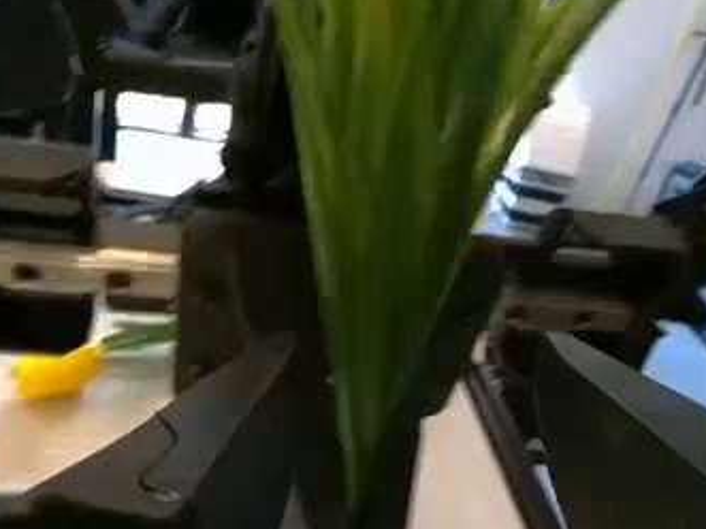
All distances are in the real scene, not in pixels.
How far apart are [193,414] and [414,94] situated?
6.1 cm

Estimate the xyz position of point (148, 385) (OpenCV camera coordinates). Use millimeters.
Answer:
(-121, 71, 412)

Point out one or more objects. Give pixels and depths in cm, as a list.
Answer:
- stems (374,282): 11.9 cm

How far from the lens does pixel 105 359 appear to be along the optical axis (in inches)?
16.55

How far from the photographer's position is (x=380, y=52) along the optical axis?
0.353 feet

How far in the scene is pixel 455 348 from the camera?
0.463ft

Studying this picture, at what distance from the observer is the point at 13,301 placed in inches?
6.38

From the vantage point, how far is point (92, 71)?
0.763 metres

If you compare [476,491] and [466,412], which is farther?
[466,412]

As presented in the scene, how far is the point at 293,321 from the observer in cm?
13.9

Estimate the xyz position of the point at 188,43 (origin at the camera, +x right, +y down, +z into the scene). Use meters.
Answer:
(-0.058, -0.078, 0.242)

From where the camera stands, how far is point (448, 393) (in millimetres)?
142

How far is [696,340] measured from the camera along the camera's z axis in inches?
115.16

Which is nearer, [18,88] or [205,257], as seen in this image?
[205,257]

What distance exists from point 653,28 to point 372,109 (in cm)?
337.1

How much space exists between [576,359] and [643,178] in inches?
139.90

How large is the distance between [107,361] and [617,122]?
10.577 feet
